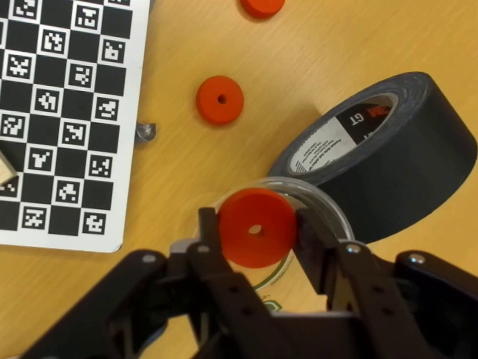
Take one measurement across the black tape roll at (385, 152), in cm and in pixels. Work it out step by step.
Actual size ≈ 8.5 cm
Edges: (331, 196), (453, 109)
Size in pixels = √((453 - 331)² + (196 - 109)²) = 150 px
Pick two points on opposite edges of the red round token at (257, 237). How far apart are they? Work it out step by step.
Actual size ≈ 3.7 cm
Edges: (256, 188), (258, 267)
Size in pixels = √((258 - 256)² + (267 - 188)²) = 79 px
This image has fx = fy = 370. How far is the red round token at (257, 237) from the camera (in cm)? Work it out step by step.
Distance from the camera = focal length · actual size / size in pixels = 370 · 3.7 / 79 = 17.3 cm
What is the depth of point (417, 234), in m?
0.332
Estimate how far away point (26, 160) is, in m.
0.246
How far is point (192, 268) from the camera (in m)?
0.116
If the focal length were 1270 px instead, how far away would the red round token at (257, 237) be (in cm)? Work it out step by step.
Distance from the camera = focal length · actual size / size in pixels = 1270 · 3.7 / 79 = 59.5 cm
